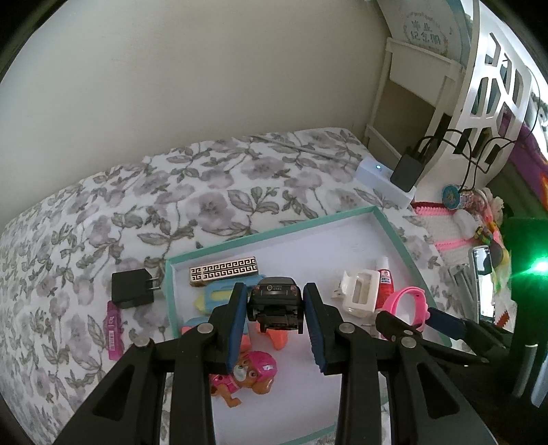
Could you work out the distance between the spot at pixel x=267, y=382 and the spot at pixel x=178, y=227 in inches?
9.1in.
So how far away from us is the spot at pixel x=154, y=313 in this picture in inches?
8.5in.
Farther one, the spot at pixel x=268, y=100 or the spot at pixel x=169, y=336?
The spot at pixel x=268, y=100.
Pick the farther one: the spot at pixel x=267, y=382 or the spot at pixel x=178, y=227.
The spot at pixel x=178, y=227.
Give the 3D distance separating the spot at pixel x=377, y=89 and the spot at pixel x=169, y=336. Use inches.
26.7in.
